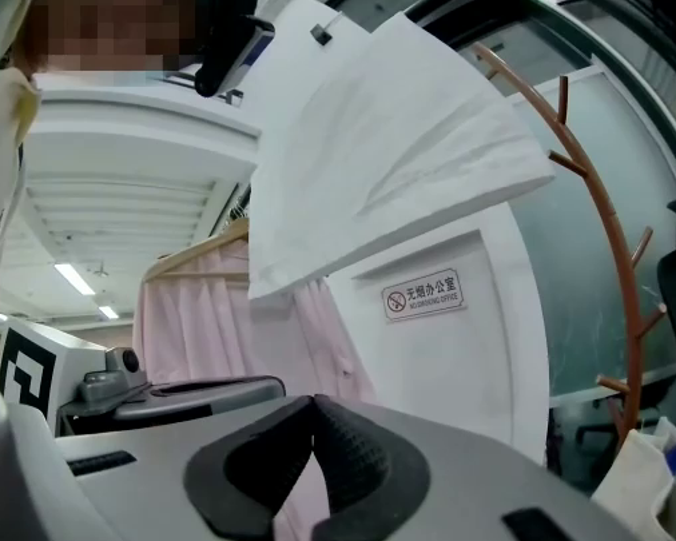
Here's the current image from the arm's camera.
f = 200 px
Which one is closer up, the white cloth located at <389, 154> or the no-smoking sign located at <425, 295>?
the white cloth
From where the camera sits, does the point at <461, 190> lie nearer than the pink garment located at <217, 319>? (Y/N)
Y
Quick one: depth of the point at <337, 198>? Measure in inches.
9.1 in
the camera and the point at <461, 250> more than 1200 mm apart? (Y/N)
N
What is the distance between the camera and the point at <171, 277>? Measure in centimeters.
30.5 cm
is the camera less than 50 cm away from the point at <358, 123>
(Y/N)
Y
